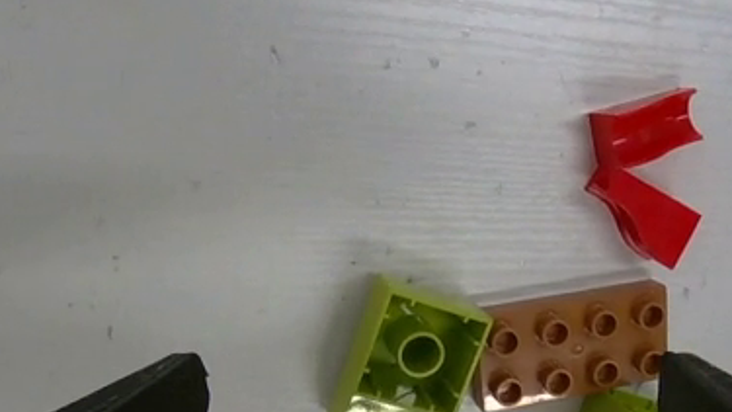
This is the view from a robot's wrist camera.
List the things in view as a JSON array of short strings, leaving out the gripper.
["green toy brick lying with its hollow underside showing", "brown toy brick with studs", "partly visible green piece at the bottom edge", "red V-shaped plastic piece", "pale wood-grain surface"]
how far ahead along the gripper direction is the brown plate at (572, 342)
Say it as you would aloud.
five centimetres
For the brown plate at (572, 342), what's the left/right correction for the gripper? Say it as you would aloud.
right by four centimetres
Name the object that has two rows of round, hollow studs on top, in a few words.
A brown toy building brick
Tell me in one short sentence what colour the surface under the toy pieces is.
The surface is a whitish grey.
